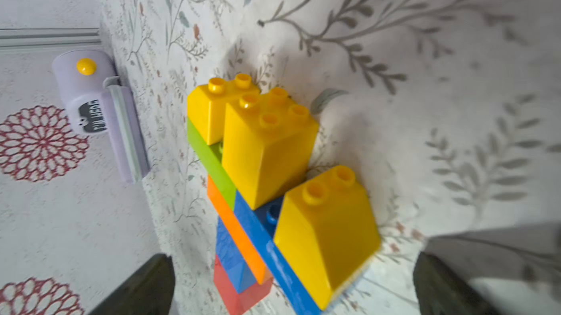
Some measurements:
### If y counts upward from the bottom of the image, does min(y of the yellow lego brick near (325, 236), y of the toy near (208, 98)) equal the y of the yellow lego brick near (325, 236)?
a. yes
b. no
a. yes

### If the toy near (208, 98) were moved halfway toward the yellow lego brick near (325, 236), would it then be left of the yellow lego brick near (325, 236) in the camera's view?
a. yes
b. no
a. yes

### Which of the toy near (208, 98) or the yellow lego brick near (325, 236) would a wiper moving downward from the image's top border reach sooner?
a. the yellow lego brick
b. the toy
b. the toy

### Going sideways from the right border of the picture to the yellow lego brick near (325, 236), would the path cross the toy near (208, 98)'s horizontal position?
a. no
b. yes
a. no

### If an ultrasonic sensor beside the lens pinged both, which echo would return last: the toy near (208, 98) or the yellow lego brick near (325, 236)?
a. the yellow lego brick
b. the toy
b. the toy

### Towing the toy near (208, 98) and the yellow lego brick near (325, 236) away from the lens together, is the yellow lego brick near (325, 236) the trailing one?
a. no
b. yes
b. yes

